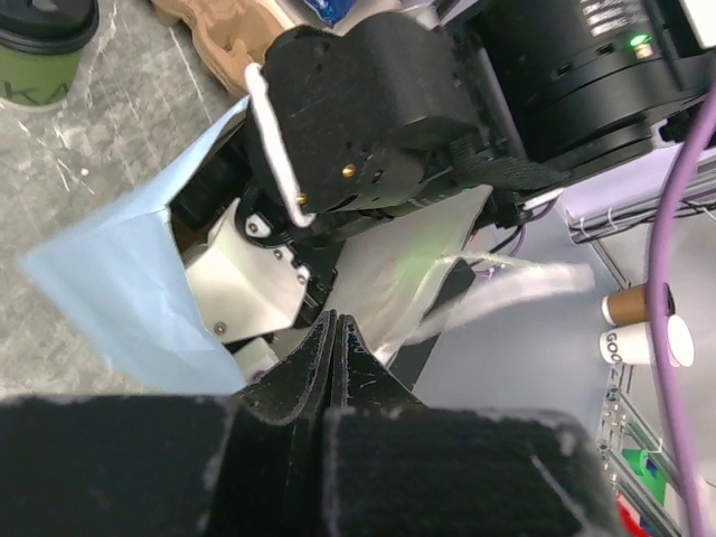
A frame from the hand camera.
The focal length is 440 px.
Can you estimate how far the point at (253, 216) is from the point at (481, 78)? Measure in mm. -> It comes to 127 millimetres.
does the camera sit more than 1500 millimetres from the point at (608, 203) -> no
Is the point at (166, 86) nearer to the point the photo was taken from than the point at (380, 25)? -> no
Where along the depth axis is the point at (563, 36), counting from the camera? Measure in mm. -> I'd say 156 millimetres.
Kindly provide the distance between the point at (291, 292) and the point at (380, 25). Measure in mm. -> It comes to 135 millimetres.
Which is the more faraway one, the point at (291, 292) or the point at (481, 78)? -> the point at (291, 292)
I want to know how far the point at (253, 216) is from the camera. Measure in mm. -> It's 229 millimetres away.
